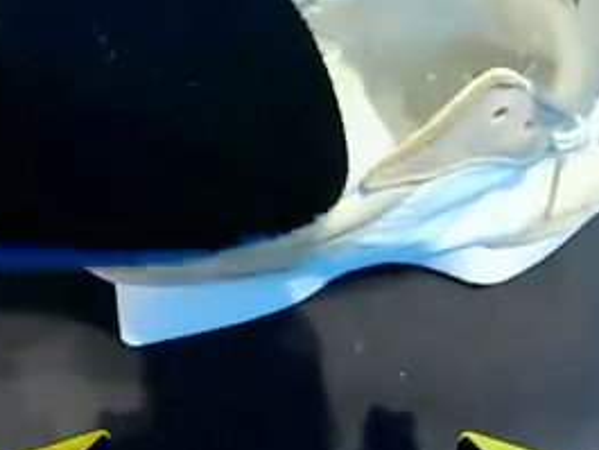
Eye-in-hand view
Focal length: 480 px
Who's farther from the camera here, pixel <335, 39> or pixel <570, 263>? pixel <570, 263>
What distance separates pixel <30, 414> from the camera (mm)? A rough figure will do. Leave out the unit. 161
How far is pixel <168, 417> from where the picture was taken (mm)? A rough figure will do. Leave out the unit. 169
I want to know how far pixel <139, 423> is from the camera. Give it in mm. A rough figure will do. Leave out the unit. 167
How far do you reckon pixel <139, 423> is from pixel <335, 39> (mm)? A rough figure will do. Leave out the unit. 164
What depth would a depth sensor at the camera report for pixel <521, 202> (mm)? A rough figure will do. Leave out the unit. 161
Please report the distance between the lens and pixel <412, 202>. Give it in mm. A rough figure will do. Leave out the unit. 118
